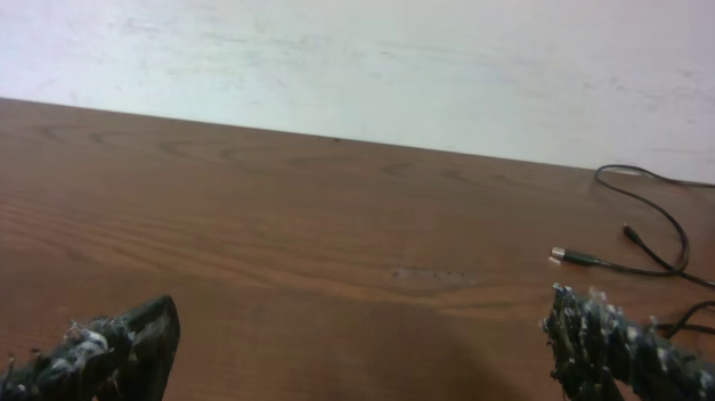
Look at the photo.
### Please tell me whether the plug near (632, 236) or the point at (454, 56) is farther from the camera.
The point at (454, 56).

